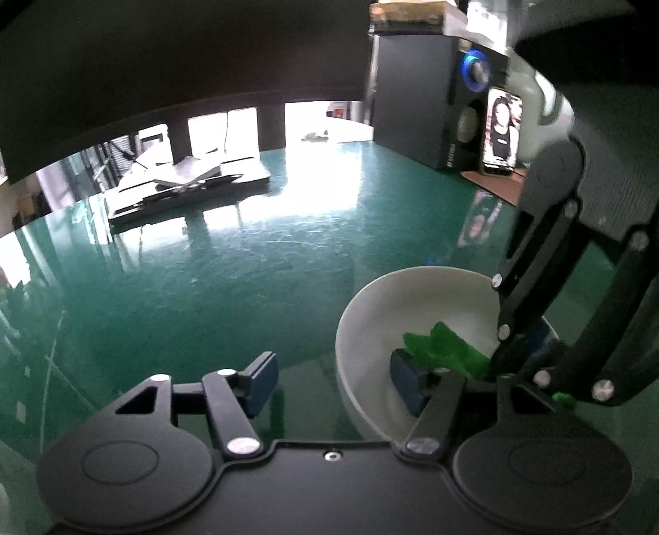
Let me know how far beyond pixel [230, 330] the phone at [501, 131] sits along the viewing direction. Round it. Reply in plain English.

Something like 21 centimetres.

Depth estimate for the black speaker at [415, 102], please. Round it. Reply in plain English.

43 centimetres, roughly.

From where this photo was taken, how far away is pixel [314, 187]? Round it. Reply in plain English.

Maybe 37 centimetres.

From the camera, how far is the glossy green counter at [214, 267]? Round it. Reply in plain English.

24 centimetres.

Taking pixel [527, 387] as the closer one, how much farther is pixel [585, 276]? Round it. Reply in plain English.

Around 17 centimetres deeper.

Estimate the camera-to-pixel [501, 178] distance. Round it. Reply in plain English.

Estimated at 44 centimetres.

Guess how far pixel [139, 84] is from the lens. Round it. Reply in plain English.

Somewhere near 24 centimetres.

